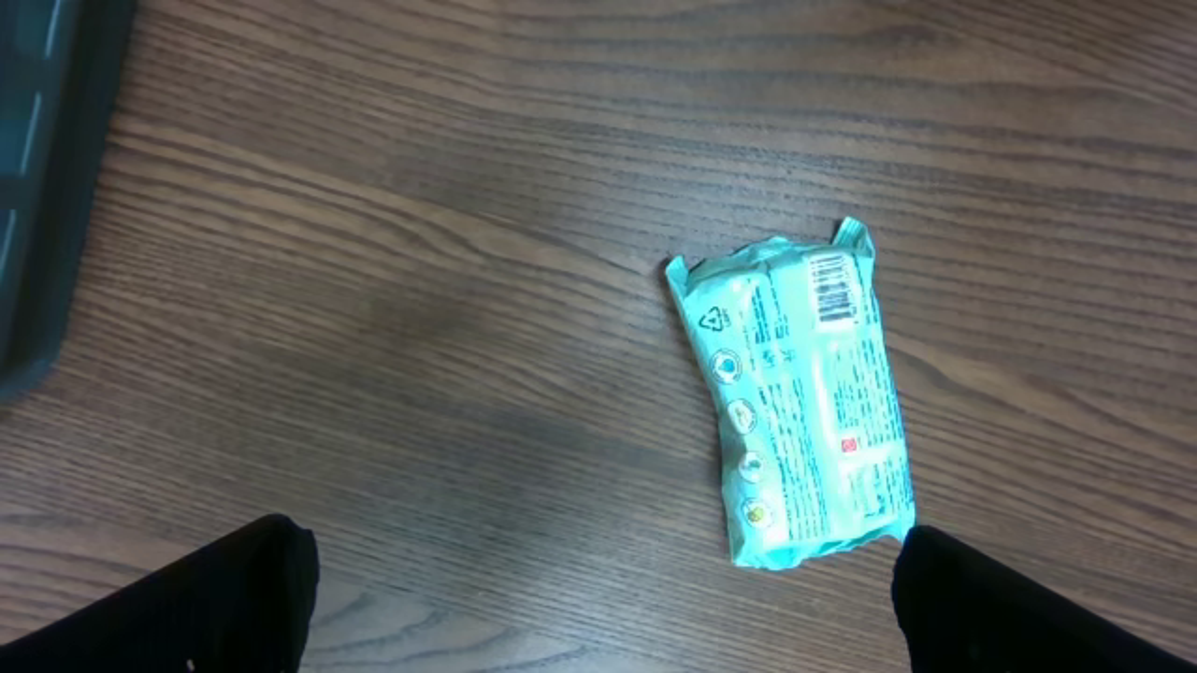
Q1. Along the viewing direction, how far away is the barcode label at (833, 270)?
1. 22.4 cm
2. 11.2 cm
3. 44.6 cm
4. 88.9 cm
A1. 1

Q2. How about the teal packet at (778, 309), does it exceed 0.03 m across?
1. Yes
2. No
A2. 1

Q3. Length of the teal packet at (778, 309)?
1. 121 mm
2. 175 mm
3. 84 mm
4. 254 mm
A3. 1

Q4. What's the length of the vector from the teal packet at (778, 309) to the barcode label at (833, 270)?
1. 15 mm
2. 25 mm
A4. 2

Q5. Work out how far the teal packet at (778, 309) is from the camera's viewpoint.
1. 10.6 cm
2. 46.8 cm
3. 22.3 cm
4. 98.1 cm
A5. 3

